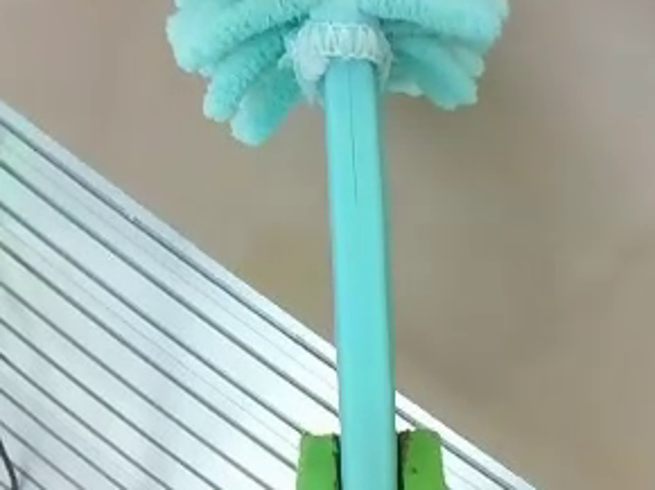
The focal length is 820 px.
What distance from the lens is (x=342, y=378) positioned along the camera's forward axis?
0.126m

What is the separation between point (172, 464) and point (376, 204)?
0.556 meters

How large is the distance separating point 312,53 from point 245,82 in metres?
0.017

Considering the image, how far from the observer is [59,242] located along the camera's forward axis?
24.29 inches

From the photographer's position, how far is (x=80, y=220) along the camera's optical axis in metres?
0.608

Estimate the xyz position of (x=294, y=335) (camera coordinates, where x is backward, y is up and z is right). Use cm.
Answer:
(-58.7, -6.5, -2.4)

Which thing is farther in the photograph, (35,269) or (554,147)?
(35,269)

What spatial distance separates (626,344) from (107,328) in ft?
1.314

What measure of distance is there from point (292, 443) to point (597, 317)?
0.960 ft

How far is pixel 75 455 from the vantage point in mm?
658

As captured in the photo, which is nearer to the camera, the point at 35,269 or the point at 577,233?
the point at 577,233

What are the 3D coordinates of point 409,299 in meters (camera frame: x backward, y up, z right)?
(-0.411, -0.028, 0.042)

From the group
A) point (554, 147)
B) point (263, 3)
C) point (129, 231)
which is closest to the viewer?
point (263, 3)

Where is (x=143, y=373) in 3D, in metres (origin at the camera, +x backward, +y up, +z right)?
(-0.624, -0.101, -0.145)

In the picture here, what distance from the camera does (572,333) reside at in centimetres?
39.4

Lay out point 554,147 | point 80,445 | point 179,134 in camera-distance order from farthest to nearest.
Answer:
point 80,445 > point 179,134 > point 554,147

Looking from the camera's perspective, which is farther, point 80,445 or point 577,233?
point 80,445

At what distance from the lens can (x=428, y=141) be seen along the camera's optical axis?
0.392 meters

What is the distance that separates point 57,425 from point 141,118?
1.134 feet

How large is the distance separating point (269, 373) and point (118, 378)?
129mm

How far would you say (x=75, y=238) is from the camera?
2.011ft

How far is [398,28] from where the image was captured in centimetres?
13.6

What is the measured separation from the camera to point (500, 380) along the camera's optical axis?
40.9cm
